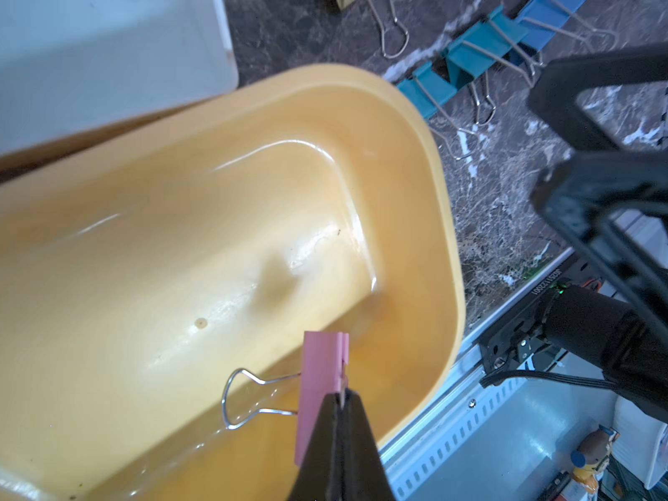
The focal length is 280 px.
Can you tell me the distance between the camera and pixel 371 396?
0.16 meters

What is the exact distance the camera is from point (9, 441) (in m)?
0.13

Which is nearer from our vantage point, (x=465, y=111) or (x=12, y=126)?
(x=12, y=126)

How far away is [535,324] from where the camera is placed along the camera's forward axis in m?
0.29

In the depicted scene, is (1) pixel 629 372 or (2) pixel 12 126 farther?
(1) pixel 629 372

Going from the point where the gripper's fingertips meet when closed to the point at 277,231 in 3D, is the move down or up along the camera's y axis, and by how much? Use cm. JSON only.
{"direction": "up", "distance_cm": 6.0}

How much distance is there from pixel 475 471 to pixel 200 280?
0.40m

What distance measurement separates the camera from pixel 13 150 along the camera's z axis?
4.17 inches

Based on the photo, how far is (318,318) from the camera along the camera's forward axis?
7.16 inches

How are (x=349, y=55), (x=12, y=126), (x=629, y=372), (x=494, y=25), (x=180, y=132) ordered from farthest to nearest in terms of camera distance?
(x=629, y=372) > (x=494, y=25) > (x=349, y=55) > (x=12, y=126) > (x=180, y=132)

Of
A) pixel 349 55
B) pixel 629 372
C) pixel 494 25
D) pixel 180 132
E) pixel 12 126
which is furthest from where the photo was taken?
pixel 629 372

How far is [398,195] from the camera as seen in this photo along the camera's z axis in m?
0.13

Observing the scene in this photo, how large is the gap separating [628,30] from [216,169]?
358 millimetres

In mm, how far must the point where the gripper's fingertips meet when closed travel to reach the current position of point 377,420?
69

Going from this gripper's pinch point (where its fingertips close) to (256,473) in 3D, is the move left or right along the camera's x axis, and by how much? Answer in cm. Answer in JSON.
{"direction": "left", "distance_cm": 4.4}

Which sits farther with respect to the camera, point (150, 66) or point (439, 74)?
point (439, 74)

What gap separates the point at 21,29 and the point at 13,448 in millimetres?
164

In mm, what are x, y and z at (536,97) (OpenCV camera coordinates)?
(75, -53, 102)

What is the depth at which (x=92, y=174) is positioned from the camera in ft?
0.25

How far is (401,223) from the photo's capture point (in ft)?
0.46

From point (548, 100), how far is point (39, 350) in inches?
8.99

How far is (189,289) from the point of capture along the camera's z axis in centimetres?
14.4

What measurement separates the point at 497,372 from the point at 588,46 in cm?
28.5

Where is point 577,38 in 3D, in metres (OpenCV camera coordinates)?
(0.190, -0.156, 0.214)

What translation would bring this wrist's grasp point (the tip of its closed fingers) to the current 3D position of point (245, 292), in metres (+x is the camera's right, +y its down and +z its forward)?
(-0.052, -0.028, 0.062)

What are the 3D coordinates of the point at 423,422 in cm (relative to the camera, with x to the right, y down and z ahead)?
(8.7, 15.6, 27.0)

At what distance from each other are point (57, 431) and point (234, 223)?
12.5 cm
